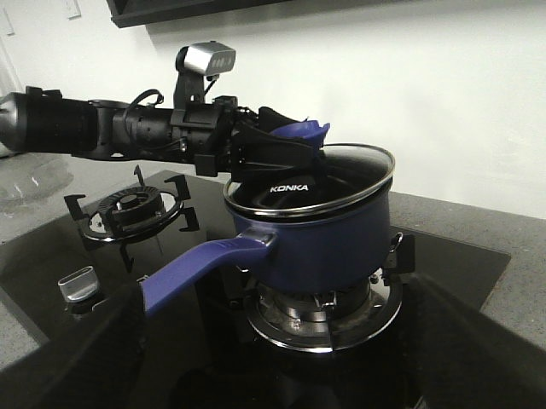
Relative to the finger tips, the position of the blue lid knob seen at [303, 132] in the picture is higher.
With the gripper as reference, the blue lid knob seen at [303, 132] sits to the right.
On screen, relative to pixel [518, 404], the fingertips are higher.
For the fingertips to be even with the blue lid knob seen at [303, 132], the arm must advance 29.8 cm.
